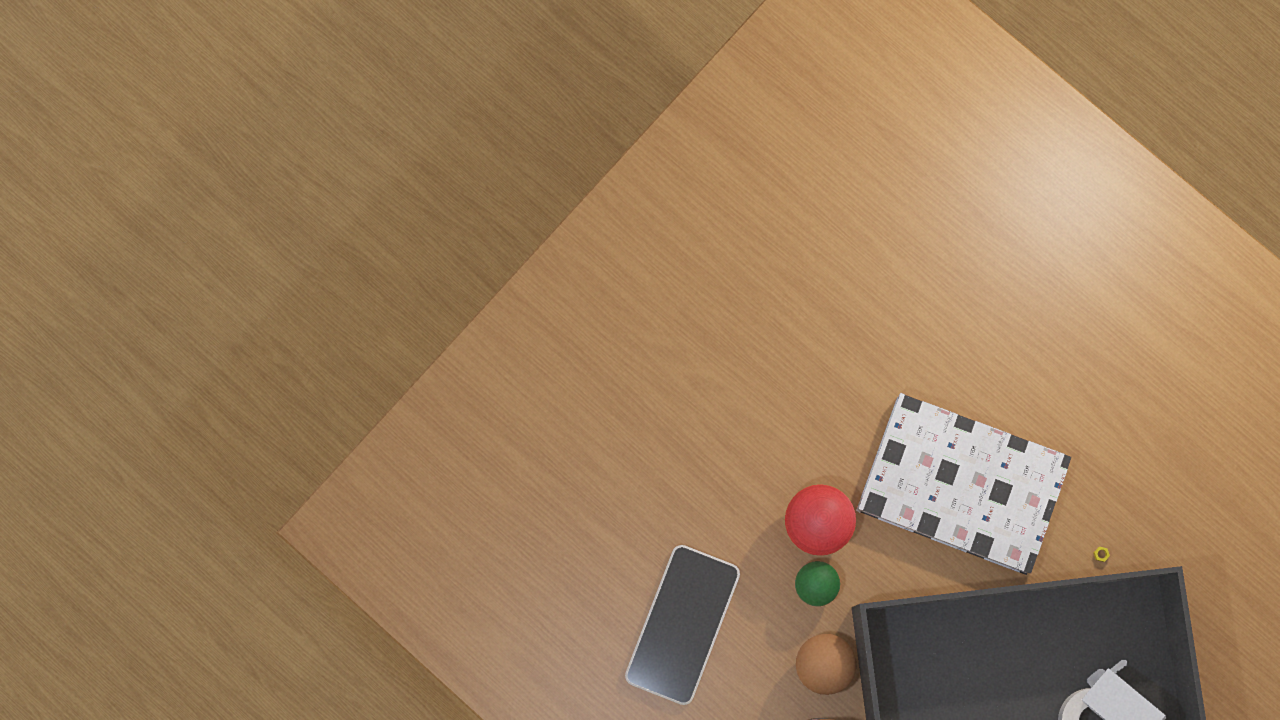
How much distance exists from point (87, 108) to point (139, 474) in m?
0.492

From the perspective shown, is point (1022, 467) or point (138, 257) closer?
point (1022, 467)

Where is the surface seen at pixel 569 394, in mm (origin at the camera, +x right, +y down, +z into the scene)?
(-68, 33, 2025)

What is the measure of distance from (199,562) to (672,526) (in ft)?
2.912

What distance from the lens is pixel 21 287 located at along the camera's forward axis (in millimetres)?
2715

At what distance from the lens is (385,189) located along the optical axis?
2736 mm

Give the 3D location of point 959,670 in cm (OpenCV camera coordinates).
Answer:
(30.3, 29.5, 198.1)

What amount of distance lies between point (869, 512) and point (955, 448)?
103mm

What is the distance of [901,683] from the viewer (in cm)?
197.9

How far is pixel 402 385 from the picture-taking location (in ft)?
8.843

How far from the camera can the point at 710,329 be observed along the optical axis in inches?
80.13

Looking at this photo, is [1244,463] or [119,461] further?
[119,461]

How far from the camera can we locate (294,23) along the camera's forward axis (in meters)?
2.771

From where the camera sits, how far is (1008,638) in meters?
1.986

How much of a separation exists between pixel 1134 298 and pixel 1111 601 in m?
0.296

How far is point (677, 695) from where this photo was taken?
1972 millimetres
